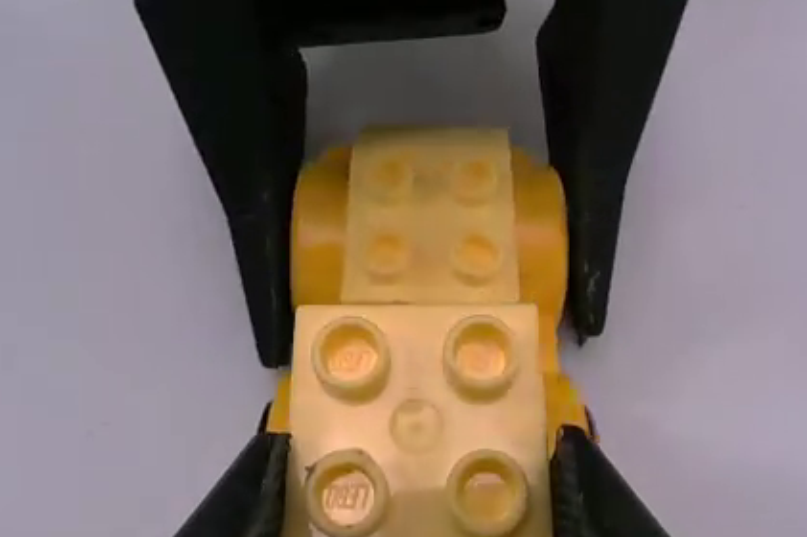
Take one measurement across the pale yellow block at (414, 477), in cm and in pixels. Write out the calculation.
Actual size ≈ 3.0 cm
Edges: (288, 477), (547, 477)
Size in pixels = 547 - 288 = 259 px
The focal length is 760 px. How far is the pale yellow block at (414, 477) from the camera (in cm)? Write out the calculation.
Depth = focal length · actual size / size in pixels = 760 · 3.0 / 259 = 8.8 cm
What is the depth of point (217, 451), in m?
0.15
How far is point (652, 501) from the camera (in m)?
0.15
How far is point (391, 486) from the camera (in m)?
0.09
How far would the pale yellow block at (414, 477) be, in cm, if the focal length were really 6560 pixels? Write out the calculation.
Depth = focal length · actual size / size in pixels = 6560 · 3.0 / 259 = 76.0 cm
